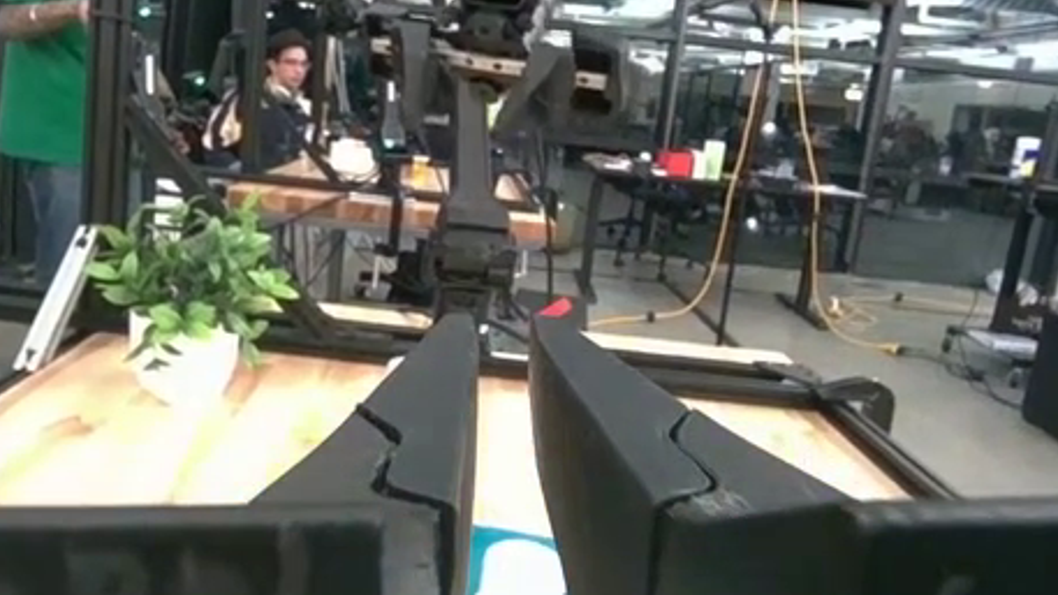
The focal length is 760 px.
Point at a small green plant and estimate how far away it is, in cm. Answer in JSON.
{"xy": [181, 269], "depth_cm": 59.9}
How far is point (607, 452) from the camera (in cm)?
7.3
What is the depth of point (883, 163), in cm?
439.6
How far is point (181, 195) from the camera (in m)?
0.74
